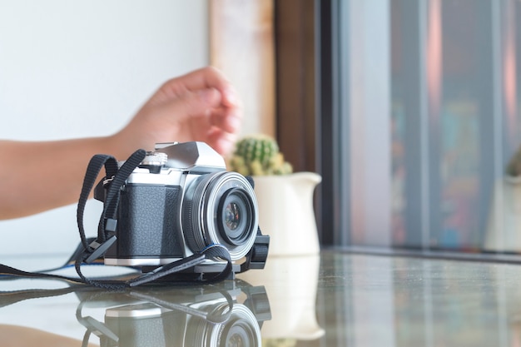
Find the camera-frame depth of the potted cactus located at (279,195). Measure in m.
around 1.163 metres
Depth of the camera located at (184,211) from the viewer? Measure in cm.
around 73.7 centimetres
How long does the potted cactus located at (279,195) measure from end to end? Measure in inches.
around 5.5 inches
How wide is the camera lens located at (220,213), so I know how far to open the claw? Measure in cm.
around 6.0 centimetres
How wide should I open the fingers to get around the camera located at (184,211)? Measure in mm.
around 110 millimetres
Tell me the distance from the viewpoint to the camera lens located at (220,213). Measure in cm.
around 73.3 centimetres
